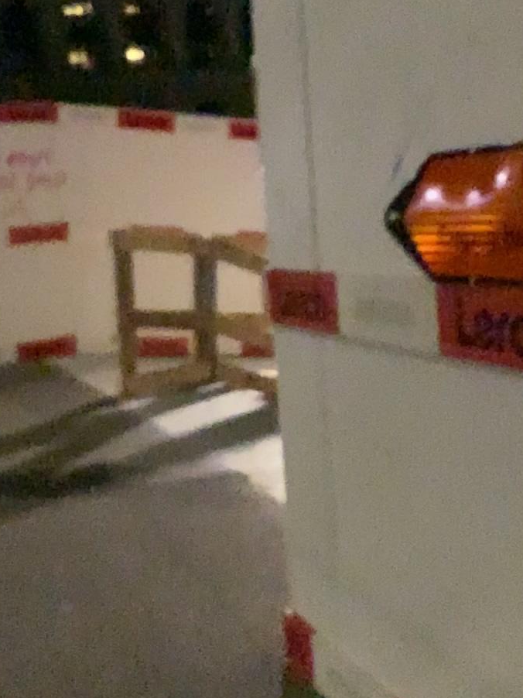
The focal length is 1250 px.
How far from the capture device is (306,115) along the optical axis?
3058 mm

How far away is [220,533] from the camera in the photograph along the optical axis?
15.7 ft

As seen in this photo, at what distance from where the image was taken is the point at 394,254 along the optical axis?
2.66 m

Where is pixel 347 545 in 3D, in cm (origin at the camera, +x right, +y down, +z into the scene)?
(21, 48, 306)

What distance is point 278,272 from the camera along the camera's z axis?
3.35 metres

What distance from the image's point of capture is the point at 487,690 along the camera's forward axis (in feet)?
8.09

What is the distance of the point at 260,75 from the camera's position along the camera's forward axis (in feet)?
10.8

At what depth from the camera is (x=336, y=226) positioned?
2900 mm

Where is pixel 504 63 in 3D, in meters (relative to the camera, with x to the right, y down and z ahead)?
(0.42, -0.49, 2.12)

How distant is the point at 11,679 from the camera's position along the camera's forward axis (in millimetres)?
3561

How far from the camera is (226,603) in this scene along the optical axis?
404 centimetres
